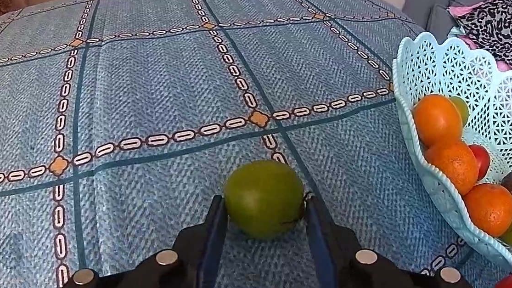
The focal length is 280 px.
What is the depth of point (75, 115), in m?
0.15
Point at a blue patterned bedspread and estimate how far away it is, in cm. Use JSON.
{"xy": [66, 134], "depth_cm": 14.1}
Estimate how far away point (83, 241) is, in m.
0.11
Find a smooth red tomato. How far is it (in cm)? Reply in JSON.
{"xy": [480, 153], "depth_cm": 15.4}
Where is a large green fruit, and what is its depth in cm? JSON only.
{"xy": [263, 194], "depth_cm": 11.0}
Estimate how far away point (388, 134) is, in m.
0.19
